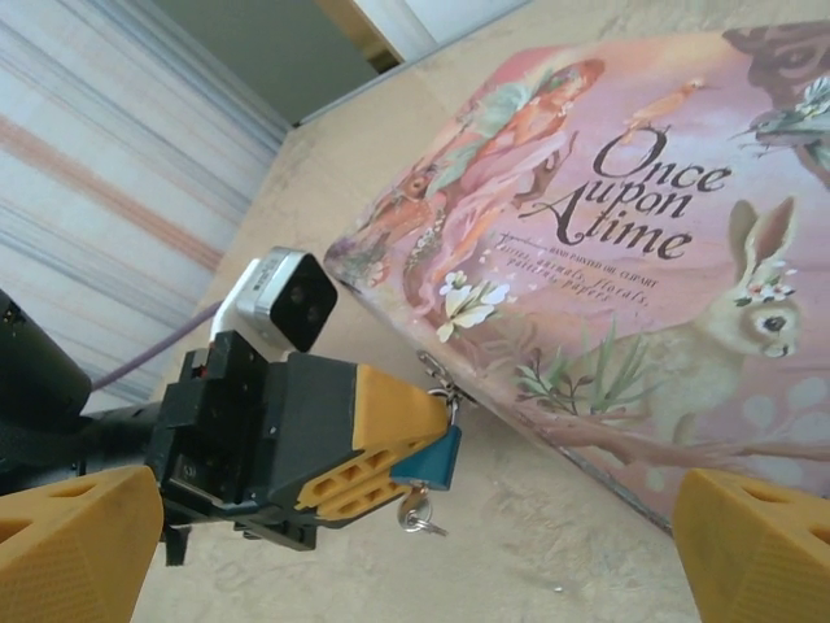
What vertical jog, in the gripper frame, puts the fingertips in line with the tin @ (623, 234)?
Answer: 1.5 centimetres up
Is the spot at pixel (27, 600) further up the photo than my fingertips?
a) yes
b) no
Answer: b
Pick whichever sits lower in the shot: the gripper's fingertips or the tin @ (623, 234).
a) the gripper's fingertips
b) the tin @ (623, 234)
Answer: a
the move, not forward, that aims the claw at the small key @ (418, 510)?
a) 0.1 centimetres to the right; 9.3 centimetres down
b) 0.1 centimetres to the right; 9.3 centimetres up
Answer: a
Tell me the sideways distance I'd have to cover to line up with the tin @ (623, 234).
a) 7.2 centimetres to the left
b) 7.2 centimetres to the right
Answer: b
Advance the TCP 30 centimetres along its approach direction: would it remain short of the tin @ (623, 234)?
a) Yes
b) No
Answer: b
